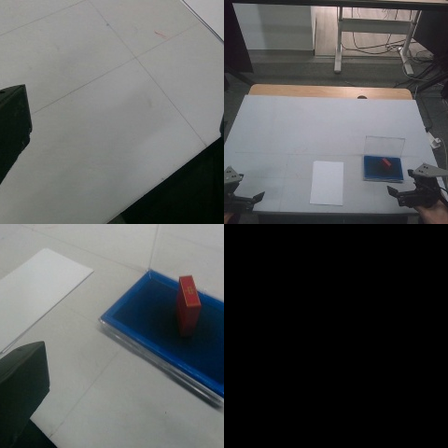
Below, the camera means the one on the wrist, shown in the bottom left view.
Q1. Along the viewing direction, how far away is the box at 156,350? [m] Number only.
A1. 0.176

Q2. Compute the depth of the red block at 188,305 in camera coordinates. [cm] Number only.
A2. 14.4

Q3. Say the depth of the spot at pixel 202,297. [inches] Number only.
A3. 7.7

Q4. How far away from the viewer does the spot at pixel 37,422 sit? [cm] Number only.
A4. 18.1

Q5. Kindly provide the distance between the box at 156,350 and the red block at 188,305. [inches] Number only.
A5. 2.0

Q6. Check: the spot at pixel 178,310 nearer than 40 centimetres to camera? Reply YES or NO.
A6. YES

